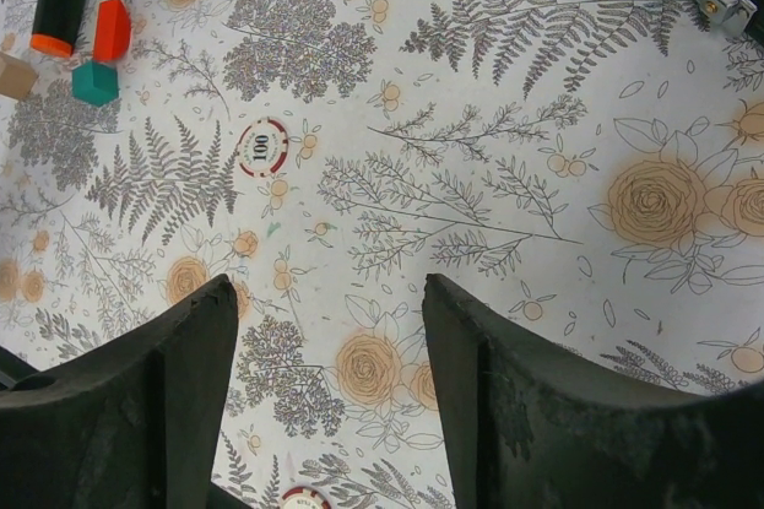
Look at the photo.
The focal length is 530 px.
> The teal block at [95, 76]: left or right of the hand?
Left.
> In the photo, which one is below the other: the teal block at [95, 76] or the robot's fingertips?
The robot's fingertips.
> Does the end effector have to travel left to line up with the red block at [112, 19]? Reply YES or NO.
YES.
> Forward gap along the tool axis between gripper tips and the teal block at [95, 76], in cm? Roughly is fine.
28 centimeters.
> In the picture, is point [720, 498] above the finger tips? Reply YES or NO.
NO.
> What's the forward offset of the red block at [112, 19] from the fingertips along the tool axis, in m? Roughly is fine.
0.32 meters.
